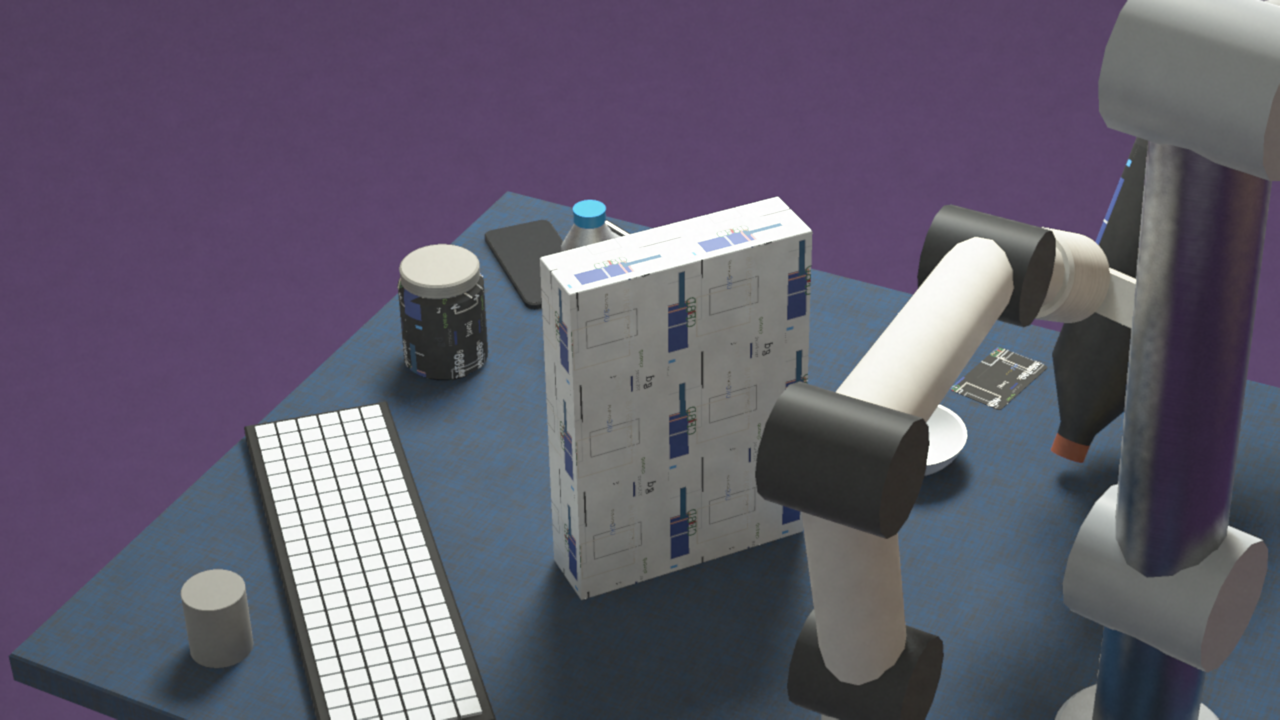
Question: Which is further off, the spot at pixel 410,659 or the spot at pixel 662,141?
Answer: the spot at pixel 662,141

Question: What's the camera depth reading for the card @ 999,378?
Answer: 2.16 m

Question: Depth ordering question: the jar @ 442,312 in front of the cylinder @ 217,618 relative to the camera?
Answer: no

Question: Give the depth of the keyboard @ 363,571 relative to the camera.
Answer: 1.93 m

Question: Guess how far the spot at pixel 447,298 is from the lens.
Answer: 2.12 m

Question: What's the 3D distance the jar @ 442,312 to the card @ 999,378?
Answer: 0.51 m

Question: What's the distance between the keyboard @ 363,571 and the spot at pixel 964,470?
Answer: 0.53 m

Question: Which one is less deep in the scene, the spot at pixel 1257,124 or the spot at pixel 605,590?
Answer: the spot at pixel 1257,124

